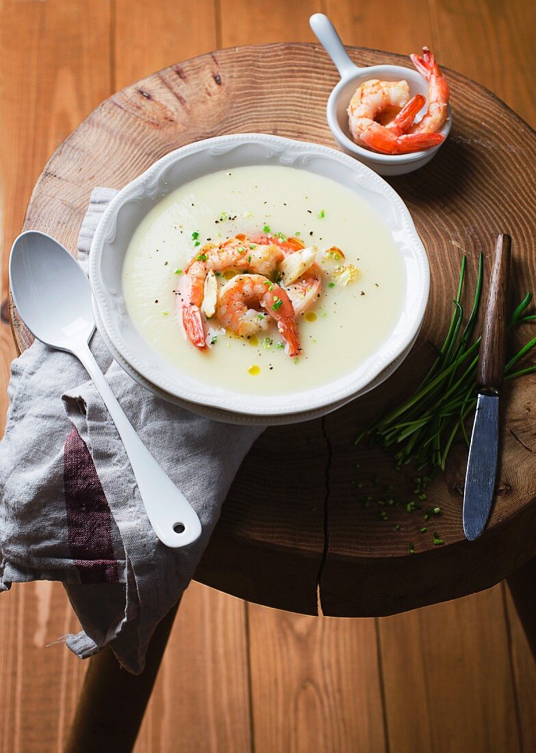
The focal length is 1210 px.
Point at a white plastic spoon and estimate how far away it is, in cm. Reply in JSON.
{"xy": [72, 332], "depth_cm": 77.5}
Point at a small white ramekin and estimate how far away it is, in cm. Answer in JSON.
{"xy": [347, 92], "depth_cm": 86.2}
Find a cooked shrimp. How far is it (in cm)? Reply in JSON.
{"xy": [219, 262], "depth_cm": 75.3}
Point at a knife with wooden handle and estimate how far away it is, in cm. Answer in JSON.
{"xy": [488, 398], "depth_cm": 75.8}
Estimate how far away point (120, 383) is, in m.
0.753
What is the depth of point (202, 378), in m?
0.724
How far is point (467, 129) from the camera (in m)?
0.879
